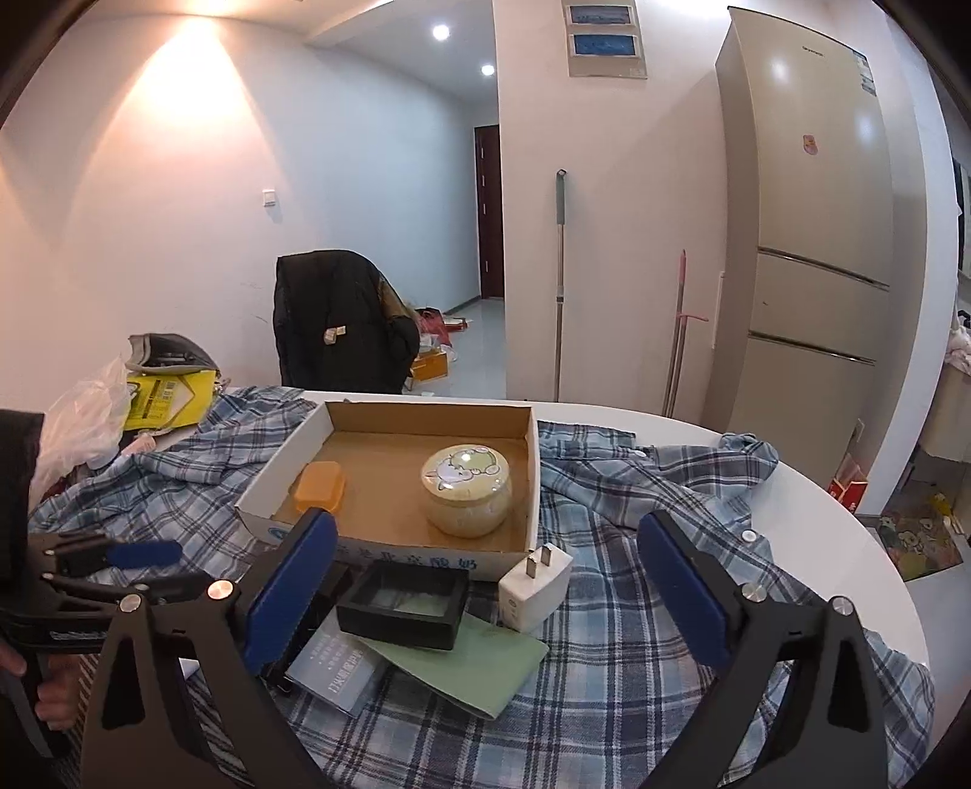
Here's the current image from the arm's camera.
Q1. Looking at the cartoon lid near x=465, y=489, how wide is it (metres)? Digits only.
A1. 0.067

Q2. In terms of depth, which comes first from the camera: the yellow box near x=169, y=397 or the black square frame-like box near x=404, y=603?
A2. black square frame-like box

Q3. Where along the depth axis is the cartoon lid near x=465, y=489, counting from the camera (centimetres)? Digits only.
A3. 26.7

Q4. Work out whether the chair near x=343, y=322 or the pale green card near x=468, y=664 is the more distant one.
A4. chair

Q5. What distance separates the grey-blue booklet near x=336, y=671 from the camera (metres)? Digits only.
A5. 0.160

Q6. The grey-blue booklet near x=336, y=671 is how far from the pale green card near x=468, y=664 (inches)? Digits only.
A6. 3.0

